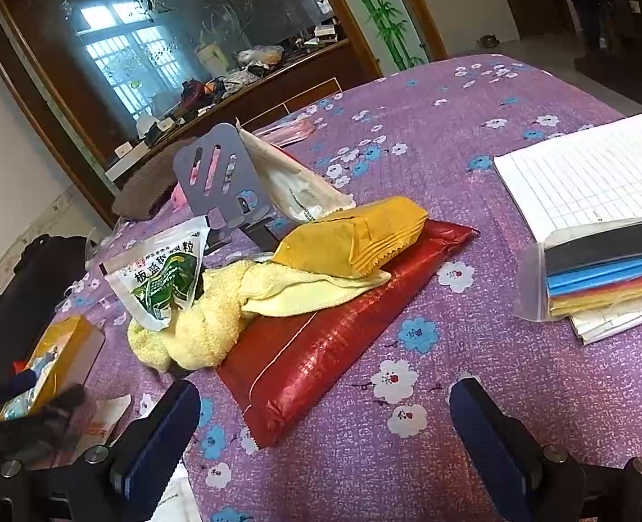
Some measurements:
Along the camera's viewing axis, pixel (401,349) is 6.2 inches out.
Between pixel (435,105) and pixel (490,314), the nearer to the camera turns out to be pixel (490,314).
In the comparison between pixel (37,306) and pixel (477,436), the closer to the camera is pixel (477,436).
